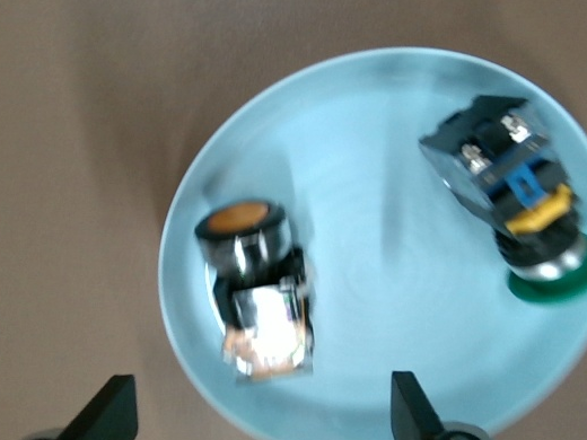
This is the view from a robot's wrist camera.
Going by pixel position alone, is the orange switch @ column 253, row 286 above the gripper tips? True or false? True.
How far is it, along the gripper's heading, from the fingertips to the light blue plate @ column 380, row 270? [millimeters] 32 millimeters ahead.
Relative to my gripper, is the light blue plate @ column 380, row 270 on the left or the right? Right, that's it.
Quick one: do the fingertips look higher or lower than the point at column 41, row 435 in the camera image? The fingertips are higher in the camera image.
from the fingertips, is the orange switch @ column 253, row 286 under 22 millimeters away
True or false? False.
